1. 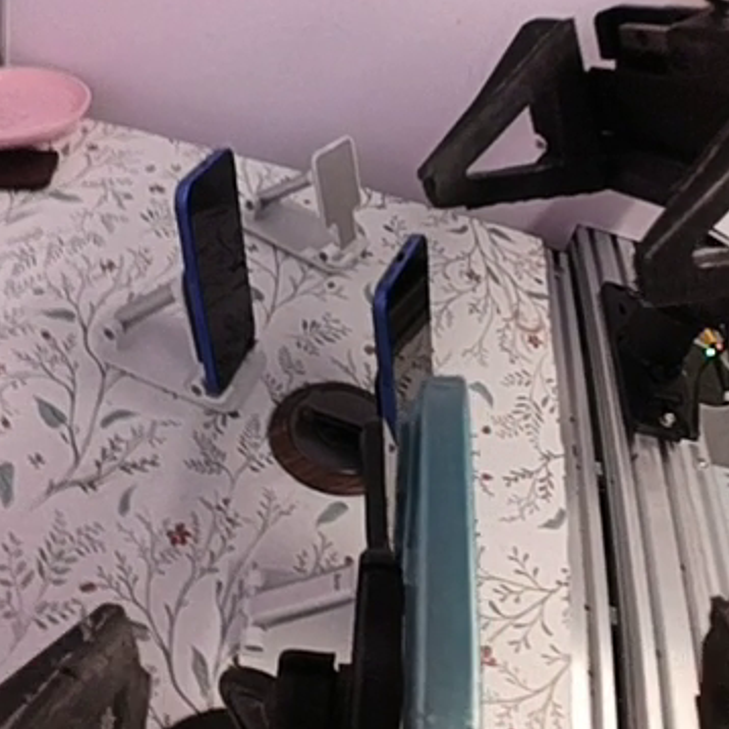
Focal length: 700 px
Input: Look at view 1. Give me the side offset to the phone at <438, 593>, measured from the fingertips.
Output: Centering the tool tip on the phone at <438, 593> calls for a sideways translation of 2 mm right.
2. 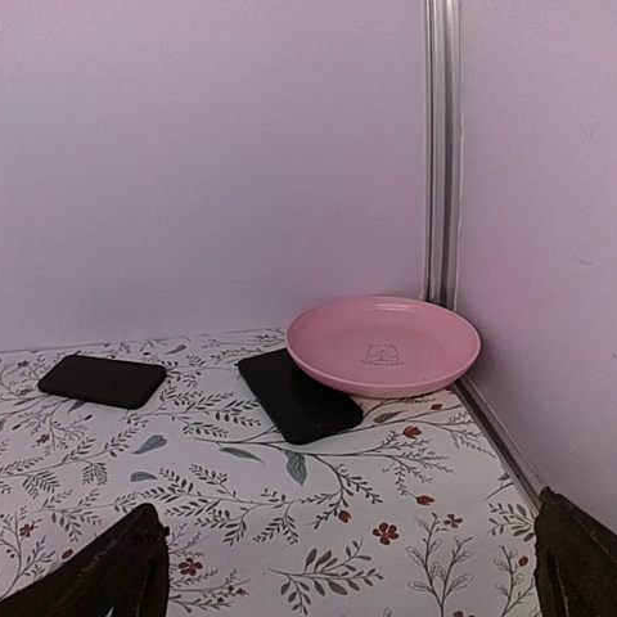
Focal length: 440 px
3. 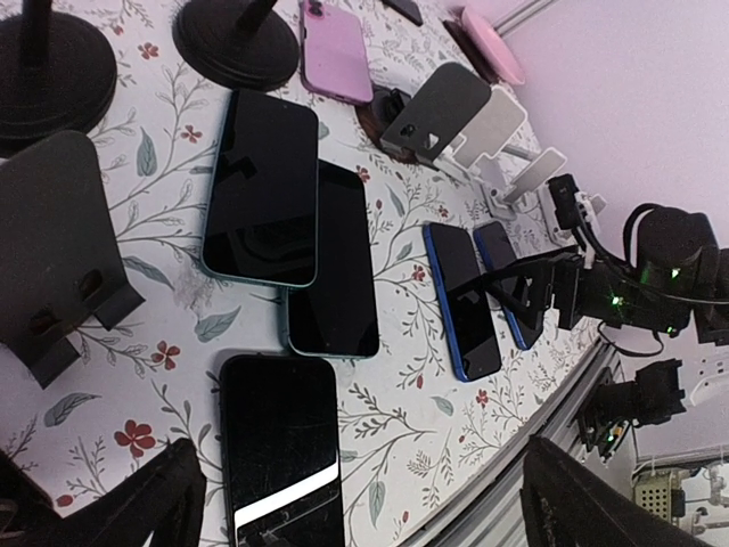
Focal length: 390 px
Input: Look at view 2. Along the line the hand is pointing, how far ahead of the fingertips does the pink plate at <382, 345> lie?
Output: Measured along the approach axis, the fingertips are short of the pink plate at <382, 345> by 341 mm.
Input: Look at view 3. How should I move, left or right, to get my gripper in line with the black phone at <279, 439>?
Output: For alignment with the black phone at <279, 439>, the direction of travel is left.
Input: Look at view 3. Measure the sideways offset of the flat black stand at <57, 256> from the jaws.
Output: Lining my fingers up with the flat black stand at <57, 256> takes a sideways move of 117 mm left.
